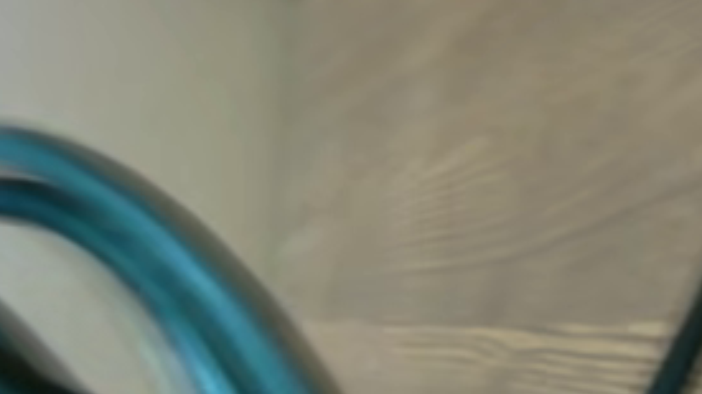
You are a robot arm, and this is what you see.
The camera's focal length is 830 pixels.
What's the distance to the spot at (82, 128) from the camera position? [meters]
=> The depth is 0.904 meters.
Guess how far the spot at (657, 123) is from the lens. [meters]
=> 0.352 meters from the camera.
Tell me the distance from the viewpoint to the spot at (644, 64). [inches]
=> Approximately 14.4 inches.
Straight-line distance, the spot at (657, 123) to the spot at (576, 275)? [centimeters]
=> Roughly 8.4 centimeters.
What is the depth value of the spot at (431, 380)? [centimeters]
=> Its depth is about 51.6 centimeters.
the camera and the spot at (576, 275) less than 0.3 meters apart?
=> No
